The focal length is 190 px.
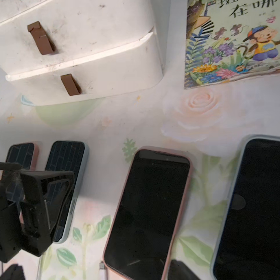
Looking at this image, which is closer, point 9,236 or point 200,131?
point 9,236

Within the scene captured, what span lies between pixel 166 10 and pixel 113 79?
0.13 m

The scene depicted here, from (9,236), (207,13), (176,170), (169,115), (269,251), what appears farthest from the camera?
(207,13)

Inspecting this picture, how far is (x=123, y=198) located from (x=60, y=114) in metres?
0.20

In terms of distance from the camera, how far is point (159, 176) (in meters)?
0.26

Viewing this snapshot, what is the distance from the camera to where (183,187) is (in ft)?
0.81

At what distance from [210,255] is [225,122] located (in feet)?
0.48

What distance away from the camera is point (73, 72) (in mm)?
291

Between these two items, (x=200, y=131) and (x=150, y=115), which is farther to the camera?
(x=150, y=115)

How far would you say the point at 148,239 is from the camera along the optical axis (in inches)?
9.02

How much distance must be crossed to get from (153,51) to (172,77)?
61 millimetres

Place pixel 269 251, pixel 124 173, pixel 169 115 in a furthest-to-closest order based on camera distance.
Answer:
pixel 169 115, pixel 124 173, pixel 269 251

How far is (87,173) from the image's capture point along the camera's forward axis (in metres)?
0.29

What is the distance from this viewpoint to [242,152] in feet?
0.81

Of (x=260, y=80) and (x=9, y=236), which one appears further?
(x=260, y=80)

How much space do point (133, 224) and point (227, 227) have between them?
9.7cm

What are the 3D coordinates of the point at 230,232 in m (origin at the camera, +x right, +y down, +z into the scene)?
(0.088, 0.088, 0.219)

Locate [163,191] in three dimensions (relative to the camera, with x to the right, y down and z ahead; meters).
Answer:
(0.027, 0.059, 0.249)

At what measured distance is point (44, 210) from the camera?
14.7 centimetres

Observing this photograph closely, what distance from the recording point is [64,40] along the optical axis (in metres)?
0.25

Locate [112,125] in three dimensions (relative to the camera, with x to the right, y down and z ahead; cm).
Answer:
(-4.5, -2.2, 31.7)

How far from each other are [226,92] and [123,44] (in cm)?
14.4

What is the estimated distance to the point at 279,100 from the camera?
274mm
